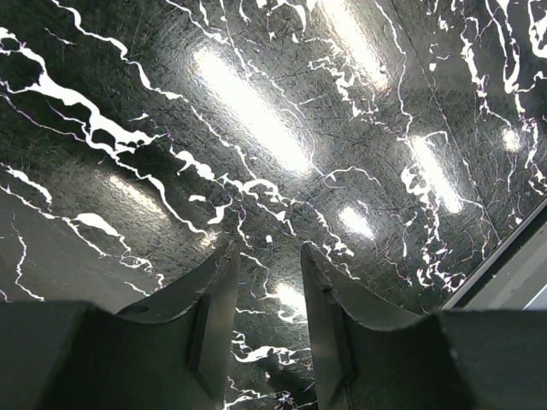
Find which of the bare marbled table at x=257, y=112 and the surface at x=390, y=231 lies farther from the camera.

surface at x=390, y=231

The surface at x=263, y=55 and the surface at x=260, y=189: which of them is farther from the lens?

surface at x=260, y=189

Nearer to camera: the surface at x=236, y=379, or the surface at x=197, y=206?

surface at x=197, y=206

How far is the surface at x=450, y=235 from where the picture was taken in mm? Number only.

358

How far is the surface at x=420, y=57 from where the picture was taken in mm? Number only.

256

